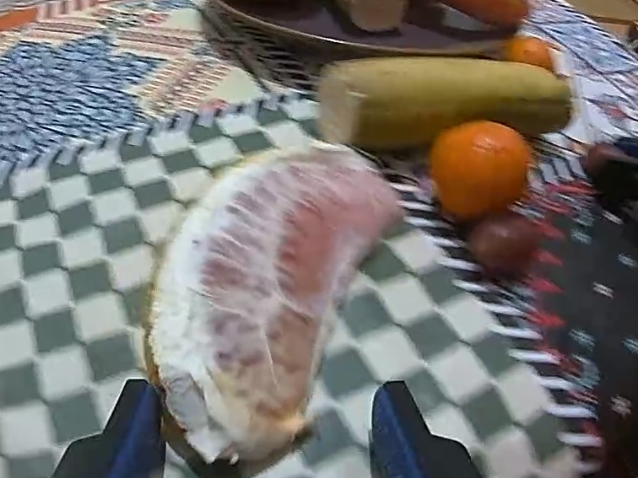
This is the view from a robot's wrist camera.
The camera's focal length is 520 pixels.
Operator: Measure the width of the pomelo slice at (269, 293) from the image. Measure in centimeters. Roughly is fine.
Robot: About 5 centimeters.
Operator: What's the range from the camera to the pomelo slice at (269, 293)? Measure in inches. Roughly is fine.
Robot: About 5 inches.
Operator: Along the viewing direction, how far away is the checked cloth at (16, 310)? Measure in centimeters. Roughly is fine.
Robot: About 15 centimeters.
